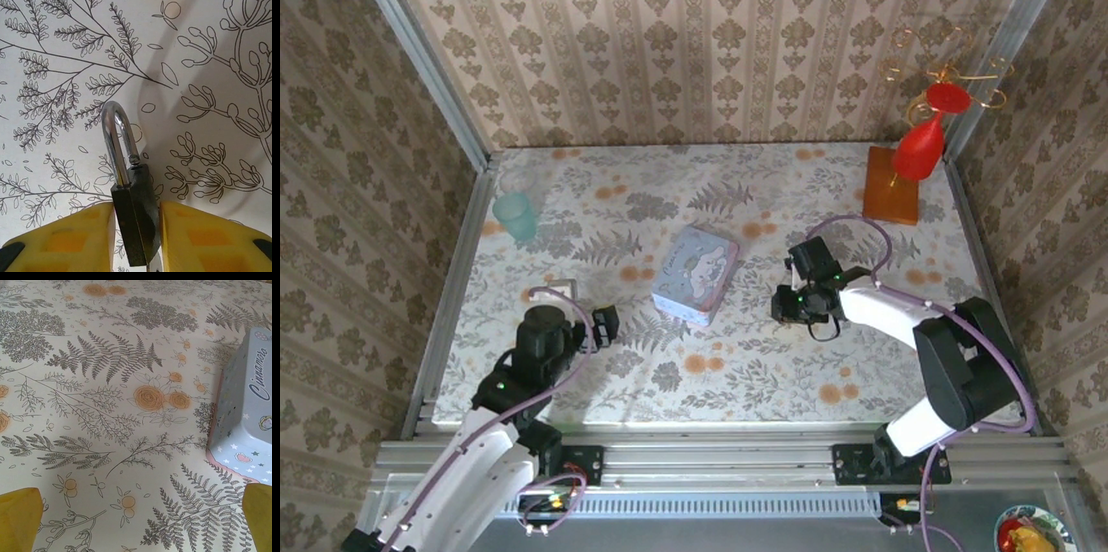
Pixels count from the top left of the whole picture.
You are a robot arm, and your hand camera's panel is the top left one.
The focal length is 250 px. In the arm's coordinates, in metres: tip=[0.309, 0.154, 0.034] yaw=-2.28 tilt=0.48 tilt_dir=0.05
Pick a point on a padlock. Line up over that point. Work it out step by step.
Padlock: at (132, 211)
Going straight down, the gripper lands at: (137, 213)
Offset right in the image ~ -0.001 m
Offset up in the image ~ 0.002 m
Image right, in the arm's axes = (cos(yaw), sin(yaw)) = (cos(-2.28), sin(-2.28)) = (-0.651, -0.759)
Image up, in the arm's axes = (-sin(yaw), cos(yaw)) = (0.759, -0.651)
Move = offset right * image right + offset up * image up = -0.001 * (-0.651, -0.759) + 0.002 * (0.759, -0.651) = (0.002, -0.001) m
Target = tip + move = (0.309, 0.154) + (0.002, -0.001) = (0.311, 0.153) m
Length of the move = sqrt(0.002**2 + (-0.001)**2) = 0.002 m
Lined up to begin with (within 0.02 m)? 0.002 < 0.02, so yes
